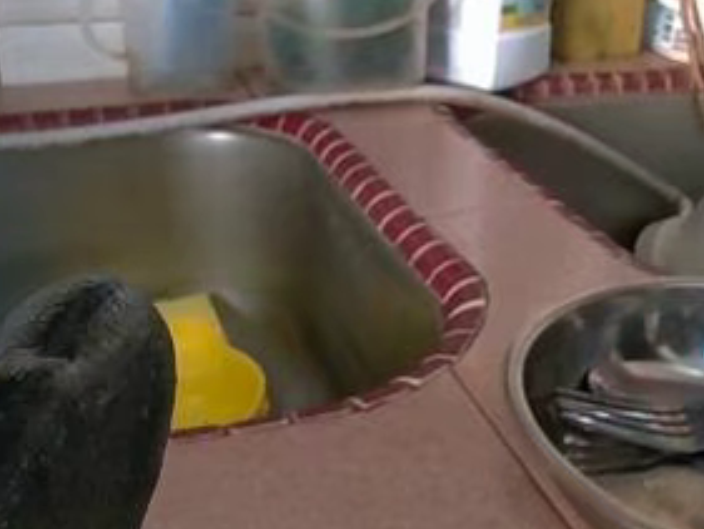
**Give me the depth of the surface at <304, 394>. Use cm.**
That's 56.4 cm.

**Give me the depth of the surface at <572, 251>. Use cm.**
That's 41.8 cm.

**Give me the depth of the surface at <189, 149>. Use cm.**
That's 59.3 cm.

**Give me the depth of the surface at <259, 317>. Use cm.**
That's 62.3 cm.

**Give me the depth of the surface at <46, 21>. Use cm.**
That's 63.3 cm.

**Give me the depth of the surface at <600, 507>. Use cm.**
That's 23.4 cm.

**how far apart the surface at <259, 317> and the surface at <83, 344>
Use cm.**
Approximately 53.8 cm.

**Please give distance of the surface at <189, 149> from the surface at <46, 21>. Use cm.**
That's roughly 13.1 cm.

